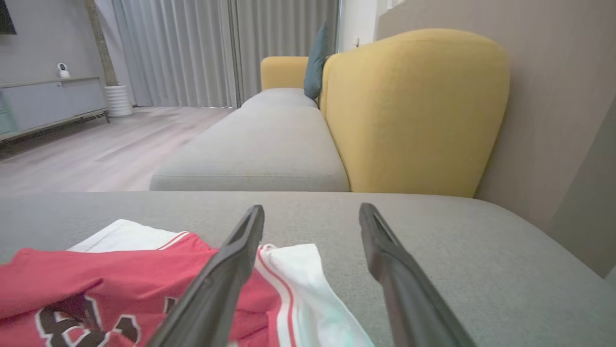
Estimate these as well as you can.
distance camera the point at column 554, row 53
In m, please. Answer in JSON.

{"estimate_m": 0.415}

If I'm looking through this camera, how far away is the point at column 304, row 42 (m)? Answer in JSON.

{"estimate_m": 3.301}

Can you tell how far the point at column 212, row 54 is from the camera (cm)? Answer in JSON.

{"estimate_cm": 331.8}

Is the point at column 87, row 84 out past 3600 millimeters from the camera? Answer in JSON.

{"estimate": false}

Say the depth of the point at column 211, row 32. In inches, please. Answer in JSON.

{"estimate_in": 126.0}

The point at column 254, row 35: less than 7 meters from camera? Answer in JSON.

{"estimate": true}

